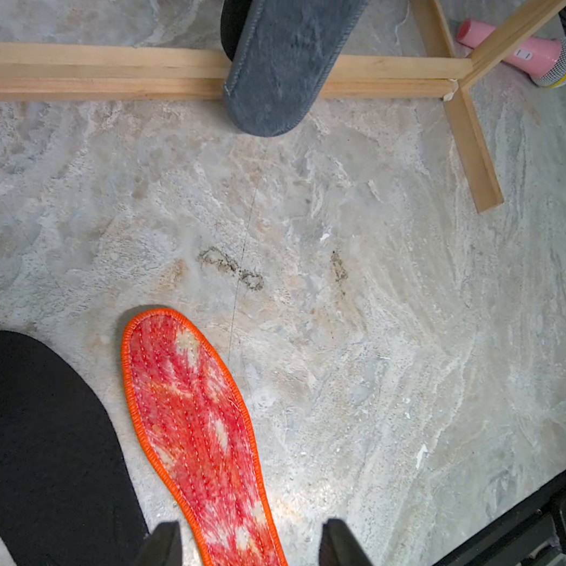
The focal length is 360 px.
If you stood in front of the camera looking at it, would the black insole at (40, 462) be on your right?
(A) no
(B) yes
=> B
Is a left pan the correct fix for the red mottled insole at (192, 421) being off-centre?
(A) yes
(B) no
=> A
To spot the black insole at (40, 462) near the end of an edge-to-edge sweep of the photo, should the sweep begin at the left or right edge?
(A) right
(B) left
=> A
